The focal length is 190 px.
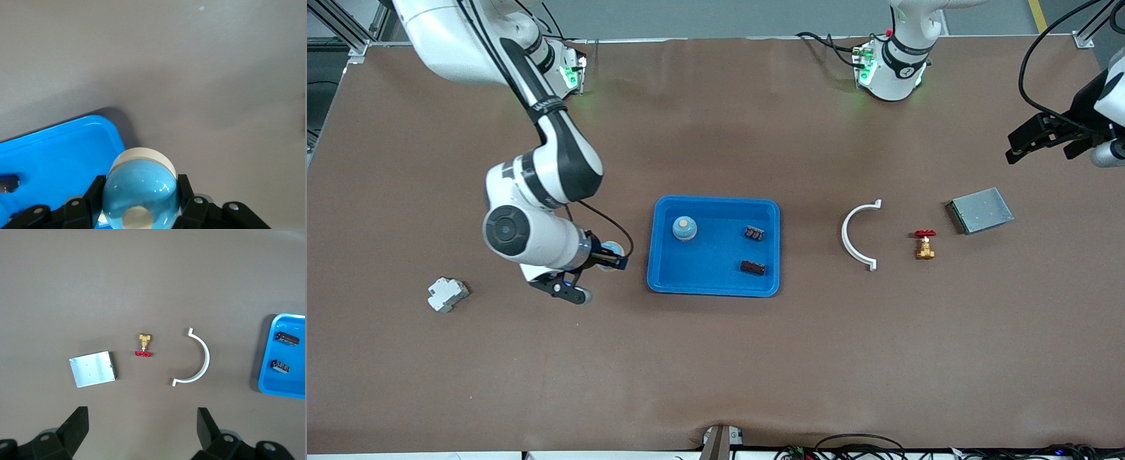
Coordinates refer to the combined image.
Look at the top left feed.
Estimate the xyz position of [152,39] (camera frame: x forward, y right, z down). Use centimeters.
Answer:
(26.7, -0.1, -10.9)

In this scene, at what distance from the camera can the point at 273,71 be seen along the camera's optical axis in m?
0.271

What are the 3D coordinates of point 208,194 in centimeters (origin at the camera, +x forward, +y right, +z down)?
(34.7, 10.4, 14.9)

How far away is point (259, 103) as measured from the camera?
28.7 centimetres

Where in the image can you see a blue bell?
[140,191]

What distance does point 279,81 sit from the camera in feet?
0.901

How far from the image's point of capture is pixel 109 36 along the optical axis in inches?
10.59

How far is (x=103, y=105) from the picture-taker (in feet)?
0.994

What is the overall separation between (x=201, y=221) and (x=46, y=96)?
305mm

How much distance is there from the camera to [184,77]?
28.1cm

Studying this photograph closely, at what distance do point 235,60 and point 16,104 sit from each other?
0.362 metres

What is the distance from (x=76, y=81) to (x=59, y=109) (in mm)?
59

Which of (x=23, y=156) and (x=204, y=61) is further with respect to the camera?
(x=23, y=156)

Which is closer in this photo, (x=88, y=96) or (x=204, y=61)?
(x=204, y=61)

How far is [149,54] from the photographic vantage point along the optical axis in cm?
27.4

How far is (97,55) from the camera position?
0.278 meters

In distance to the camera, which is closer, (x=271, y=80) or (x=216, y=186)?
(x=271, y=80)

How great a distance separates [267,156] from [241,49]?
0.187m
